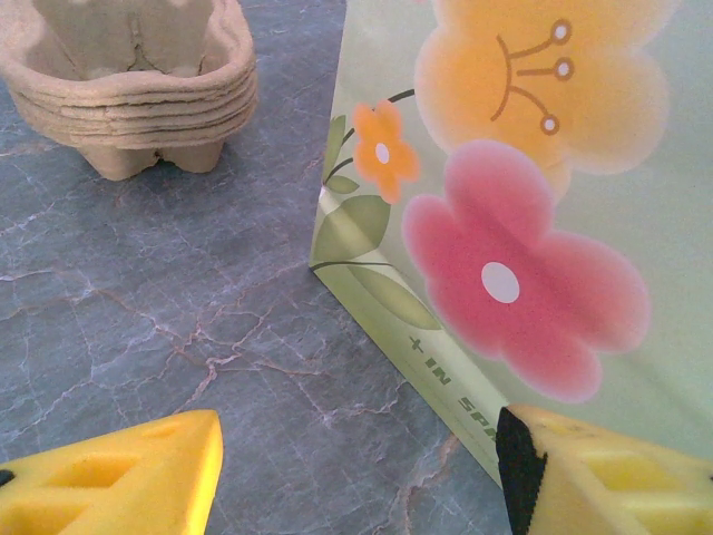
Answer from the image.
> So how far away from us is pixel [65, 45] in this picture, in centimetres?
Estimated at 21 cm.
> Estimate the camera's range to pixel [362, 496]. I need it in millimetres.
Looks like 166 mm.
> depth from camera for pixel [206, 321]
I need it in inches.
Somewhere near 8 in.
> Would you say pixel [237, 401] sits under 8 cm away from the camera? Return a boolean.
False
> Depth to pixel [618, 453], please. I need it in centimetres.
It's about 7 cm away.
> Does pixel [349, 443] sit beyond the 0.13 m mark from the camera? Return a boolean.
True
